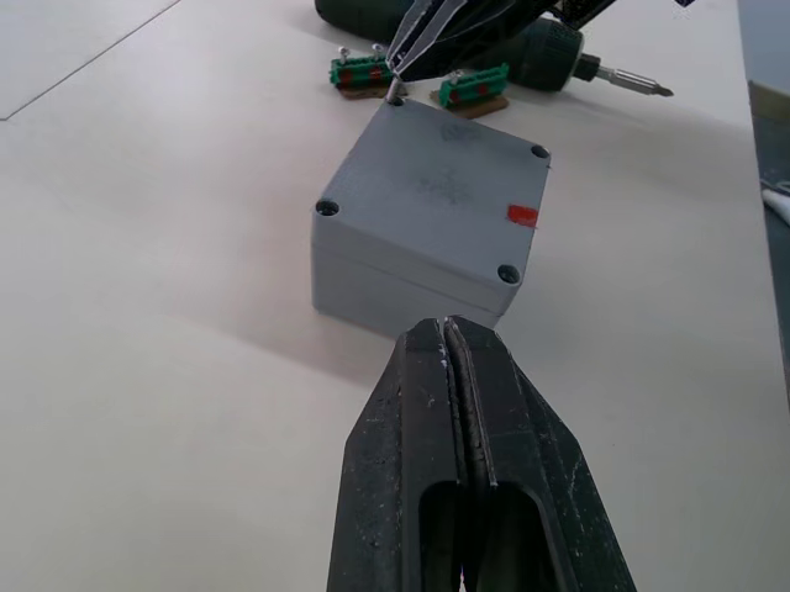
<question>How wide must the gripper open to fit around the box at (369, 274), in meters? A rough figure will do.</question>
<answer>0.07m.</answer>
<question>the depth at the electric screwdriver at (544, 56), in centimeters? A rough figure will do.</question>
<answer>30cm.</answer>
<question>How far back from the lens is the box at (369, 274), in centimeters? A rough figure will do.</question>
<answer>17cm.</answer>
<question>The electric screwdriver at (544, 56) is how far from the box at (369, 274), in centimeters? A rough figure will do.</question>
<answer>21cm.</answer>
